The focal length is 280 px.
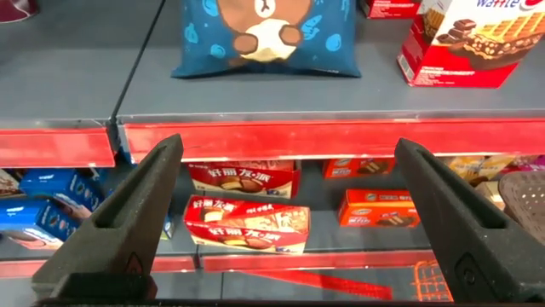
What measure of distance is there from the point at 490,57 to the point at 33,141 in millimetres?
461

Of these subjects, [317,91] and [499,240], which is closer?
[499,240]

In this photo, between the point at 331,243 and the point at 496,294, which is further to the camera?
the point at 331,243

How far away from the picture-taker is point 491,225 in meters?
0.08

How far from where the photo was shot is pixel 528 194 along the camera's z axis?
29.4 centimetres

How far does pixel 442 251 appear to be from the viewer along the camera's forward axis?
90 millimetres

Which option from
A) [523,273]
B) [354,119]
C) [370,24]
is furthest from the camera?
[370,24]

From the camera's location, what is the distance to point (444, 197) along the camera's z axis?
0.09 m

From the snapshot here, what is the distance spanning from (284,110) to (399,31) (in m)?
0.23

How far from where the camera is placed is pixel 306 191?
683 millimetres

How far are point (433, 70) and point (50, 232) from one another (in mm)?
707

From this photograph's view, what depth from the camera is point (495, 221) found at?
79 mm

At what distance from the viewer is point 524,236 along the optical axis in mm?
74

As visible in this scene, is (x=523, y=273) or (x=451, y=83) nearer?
(x=523, y=273)

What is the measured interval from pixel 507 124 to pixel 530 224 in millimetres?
102

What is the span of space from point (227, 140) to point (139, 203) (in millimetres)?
199

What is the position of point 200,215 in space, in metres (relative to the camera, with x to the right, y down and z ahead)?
(-0.139, 0.119, 0.541)

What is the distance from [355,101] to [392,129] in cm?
4.7

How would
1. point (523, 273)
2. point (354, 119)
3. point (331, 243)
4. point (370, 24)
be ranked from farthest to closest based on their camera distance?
point (331, 243), point (370, 24), point (354, 119), point (523, 273)

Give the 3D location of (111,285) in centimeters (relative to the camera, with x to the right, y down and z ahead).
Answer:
(-3.5, 2.9, 6.0)

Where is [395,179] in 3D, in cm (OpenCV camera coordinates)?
(31.5, 6.2, 69.5)

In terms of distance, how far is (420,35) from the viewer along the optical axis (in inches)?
10.97

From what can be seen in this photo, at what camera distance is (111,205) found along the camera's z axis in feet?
0.27
